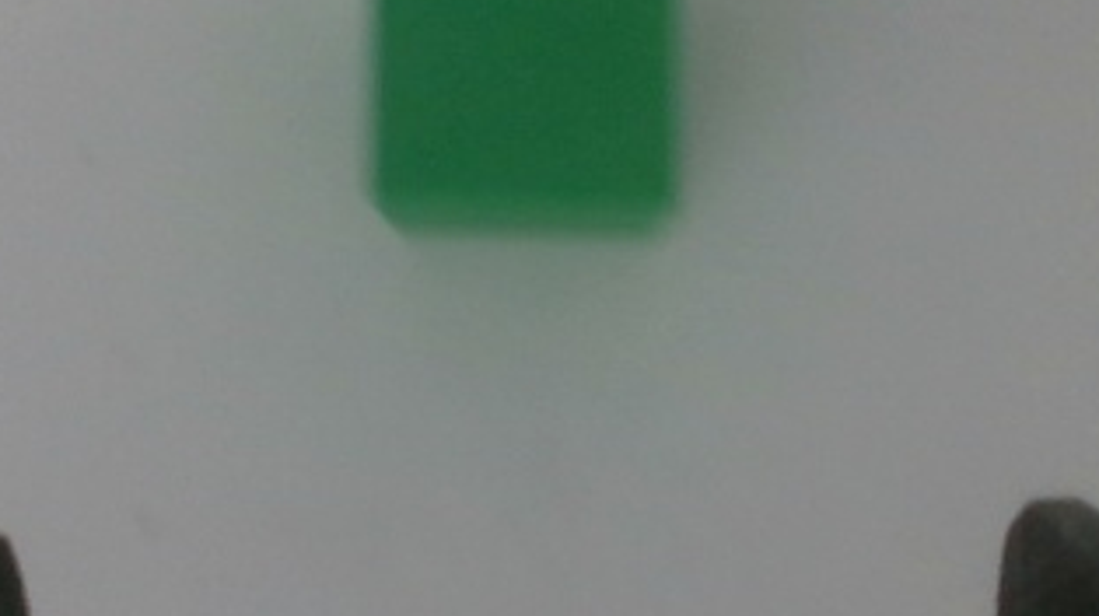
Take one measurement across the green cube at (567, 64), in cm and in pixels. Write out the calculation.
Actual size ≈ 4.9 cm
Edges: (372, 64), (677, 64)
Size in the image = 677 − 372 = 305 px
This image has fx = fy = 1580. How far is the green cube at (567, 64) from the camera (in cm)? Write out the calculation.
Depth = focal length × actual size ÷ size in the image = 1580 × 4.9 ÷ 305 = 25.4 cm
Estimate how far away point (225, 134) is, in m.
0.31
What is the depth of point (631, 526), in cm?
29.7
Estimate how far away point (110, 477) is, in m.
0.30
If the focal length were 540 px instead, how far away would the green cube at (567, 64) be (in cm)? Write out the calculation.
Depth = focal length × actual size ÷ size in the image = 540 × 4.9 ÷ 305 = 8.7 cm
